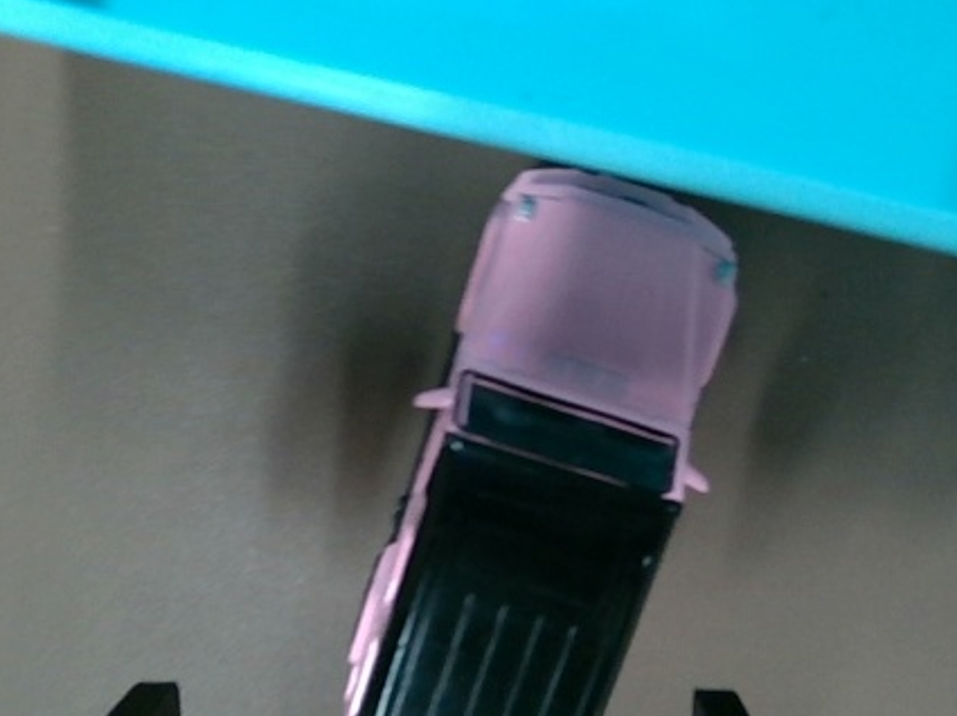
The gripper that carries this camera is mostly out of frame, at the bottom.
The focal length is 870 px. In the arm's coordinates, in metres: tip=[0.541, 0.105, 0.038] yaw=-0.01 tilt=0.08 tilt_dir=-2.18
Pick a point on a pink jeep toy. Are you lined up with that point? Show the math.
Pink jeep toy: pixel (552, 480)
Spot straight below the gripper: (442, 706)
Offset right in the image ~ 0.022 m
Offset up in the image ~ 0.047 m
Image right, in the arm's axes = (cos(yaw), sin(yaw)) = (cos(-0.01), sin(-0.01)) = (1.000, -0.010)
Image up, in the arm's axes = (-sin(yaw), cos(yaw)) = (0.010, 1.000)
Move = offset right * image right + offset up * image up = 0.022 * (1.000, -0.010) + 0.047 * (0.010, 1.000) = (0.022, 0.047) m
New position = tip + move = (0.541, 0.105) + (0.022, 0.047) = (0.563, 0.152) m
Distance to move = sqrt(0.022**2 + 0.047**2) = 0.052 m
Lined up (within 0.02 m)? 0.052 >= 0.02, so no
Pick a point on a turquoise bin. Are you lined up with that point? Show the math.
Turquoise bin: pixel (949, 48)
Spot straight below the gripper: (442, 706)
Offset right in the image ~ 0.107 m
Offset up in the image ~ 0.125 m
Image right, in the arm's axes = (cos(yaw), sin(yaw)) = (cos(-0.01), sin(-0.01)) = (1.000, -0.010)
Image up, in the arm's axes = (-sin(yaw), cos(yaw)) = (0.010, 1.000)
Move = offset right * image right + offset up * image up = 0.107 * (1.000, -0.010) + 0.125 * (0.010, 1.000) = (0.108, 0.124) m
New position = tip + move = (0.541, 0.105) + (0.108, 0.124) = (0.649, 0.229) m
Distance to move = sqrt(0.108**2 + 0.124**2) = 0.164 m
Lined up (within 0.02 m)? 0.164 >= 0.02, so no
